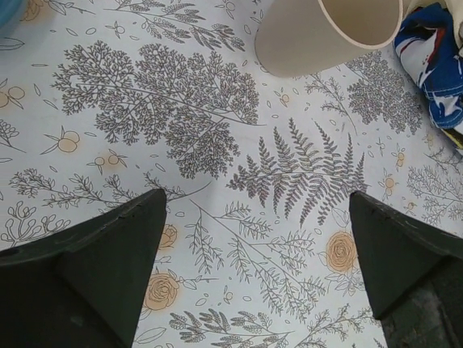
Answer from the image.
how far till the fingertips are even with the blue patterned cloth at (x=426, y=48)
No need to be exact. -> Approximately 22 cm.
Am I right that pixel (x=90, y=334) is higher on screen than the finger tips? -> No.
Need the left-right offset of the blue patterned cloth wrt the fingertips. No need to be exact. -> Right by 18 cm.
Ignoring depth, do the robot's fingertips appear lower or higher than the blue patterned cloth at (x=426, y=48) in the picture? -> Lower.
